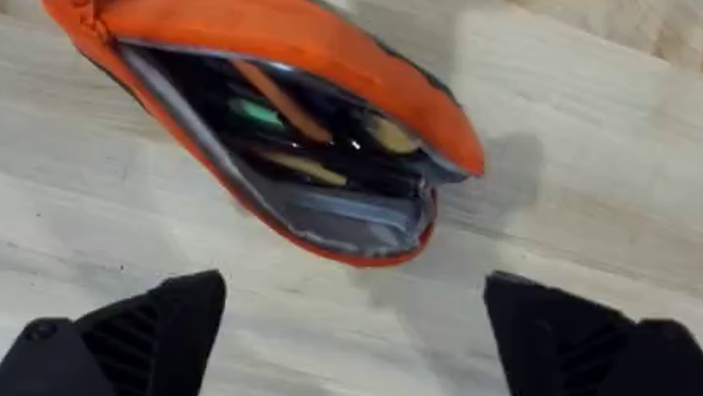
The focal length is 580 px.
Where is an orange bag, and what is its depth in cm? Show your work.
Pixel: (325, 128)
Endpoints: (196, 154), (318, 2)
Span in the image = √((318 − 196)² + (154 − 2)²) = 195 px
Real span ≈ 9.6 cm
Distance = focal length × real span / span in the image = 580 × 9.6 / 195 = 28.6 cm
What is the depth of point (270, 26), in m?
0.249
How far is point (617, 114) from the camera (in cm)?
35.3
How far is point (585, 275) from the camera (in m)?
0.396
